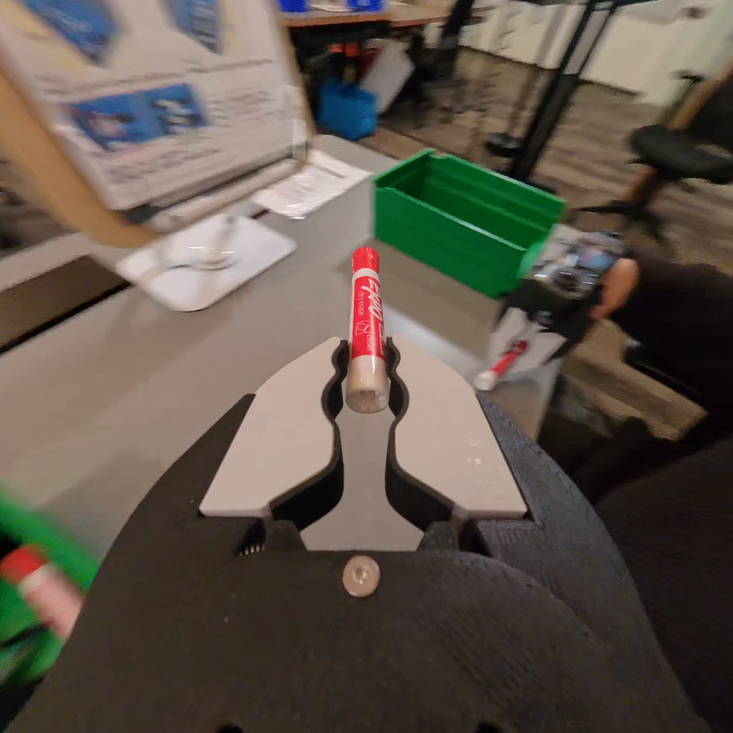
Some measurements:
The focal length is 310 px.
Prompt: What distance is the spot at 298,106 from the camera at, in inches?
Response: 16.4

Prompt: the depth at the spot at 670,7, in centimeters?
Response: 367.5

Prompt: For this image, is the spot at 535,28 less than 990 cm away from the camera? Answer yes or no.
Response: Yes.

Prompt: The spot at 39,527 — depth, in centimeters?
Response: 19.0

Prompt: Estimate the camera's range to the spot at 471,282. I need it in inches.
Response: 20.7

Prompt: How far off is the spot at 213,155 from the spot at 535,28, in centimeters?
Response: 684.5

